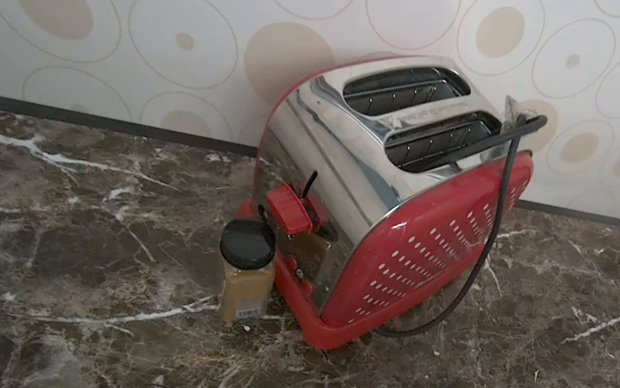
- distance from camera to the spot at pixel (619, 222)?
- about 0.684 m
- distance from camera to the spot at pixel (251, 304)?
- about 0.402 m
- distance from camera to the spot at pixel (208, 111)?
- about 0.579 m
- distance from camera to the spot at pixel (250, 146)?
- about 0.606 m
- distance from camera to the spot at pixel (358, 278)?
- about 0.337 m
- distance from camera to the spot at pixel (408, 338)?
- about 0.443 m
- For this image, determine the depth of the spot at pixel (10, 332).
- about 0.391 m
